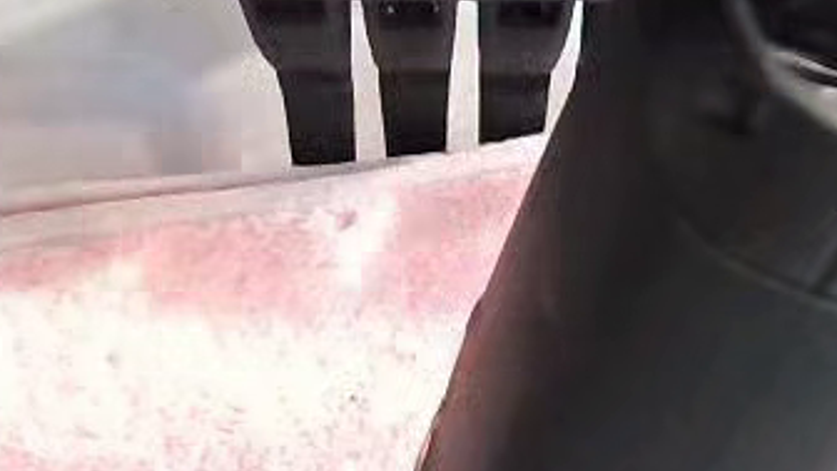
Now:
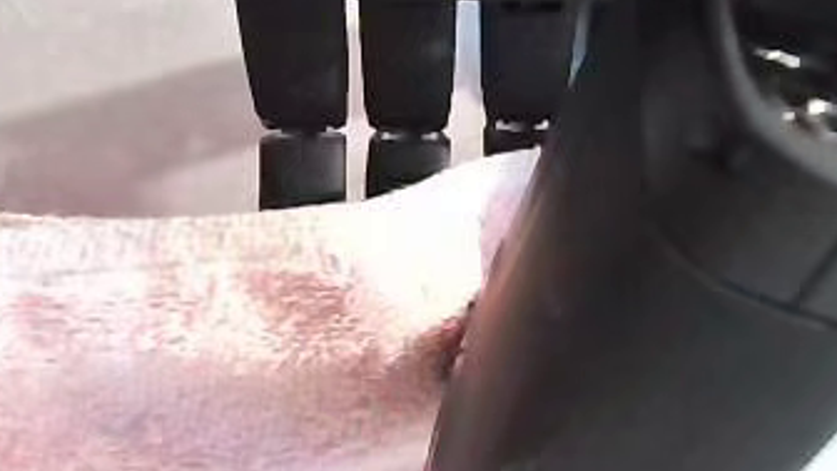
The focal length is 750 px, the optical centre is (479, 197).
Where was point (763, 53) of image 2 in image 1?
hidden
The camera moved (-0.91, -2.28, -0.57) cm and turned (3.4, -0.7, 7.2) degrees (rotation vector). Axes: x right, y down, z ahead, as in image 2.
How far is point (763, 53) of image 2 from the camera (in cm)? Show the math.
Same point in image 1: hidden, so can't triangulate
Depth by eye ~ 22.3 cm
